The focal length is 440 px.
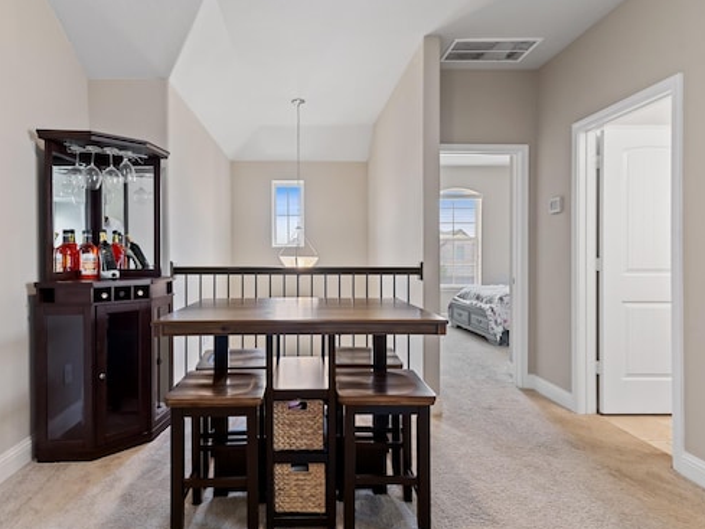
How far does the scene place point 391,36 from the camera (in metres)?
3.37

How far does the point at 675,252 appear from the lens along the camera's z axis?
8.74ft

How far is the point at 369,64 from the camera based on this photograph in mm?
3922

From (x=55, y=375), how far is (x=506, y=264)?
7.96m

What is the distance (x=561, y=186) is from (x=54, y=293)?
3700mm

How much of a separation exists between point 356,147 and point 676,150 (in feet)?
14.9

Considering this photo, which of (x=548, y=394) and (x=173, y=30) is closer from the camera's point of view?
(x=173, y=30)

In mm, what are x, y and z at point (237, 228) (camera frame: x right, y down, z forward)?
(-1855, -576, 6904)

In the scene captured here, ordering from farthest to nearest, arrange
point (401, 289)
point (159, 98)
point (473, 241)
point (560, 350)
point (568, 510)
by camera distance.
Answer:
point (473, 241), point (401, 289), point (560, 350), point (159, 98), point (568, 510)

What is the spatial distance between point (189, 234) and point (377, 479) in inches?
117

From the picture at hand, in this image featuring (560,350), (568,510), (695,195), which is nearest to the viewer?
(568,510)

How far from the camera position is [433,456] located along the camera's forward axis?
2678 mm

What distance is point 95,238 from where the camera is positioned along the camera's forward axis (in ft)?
9.49

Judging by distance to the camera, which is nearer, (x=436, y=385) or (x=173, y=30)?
(x=173, y=30)

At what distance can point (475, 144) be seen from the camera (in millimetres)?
3939

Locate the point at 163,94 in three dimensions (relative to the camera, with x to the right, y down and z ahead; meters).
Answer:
(-1.39, -1.25, 3.12)

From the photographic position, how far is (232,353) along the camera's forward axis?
2.43 m

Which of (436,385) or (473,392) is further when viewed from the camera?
(473,392)

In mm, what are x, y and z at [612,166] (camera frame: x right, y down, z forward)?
(1889, -724, 3460)

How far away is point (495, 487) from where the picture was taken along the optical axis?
7.64 feet

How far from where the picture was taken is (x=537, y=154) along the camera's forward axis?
4027 millimetres

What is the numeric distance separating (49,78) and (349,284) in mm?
5117

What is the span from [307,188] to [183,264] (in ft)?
11.5
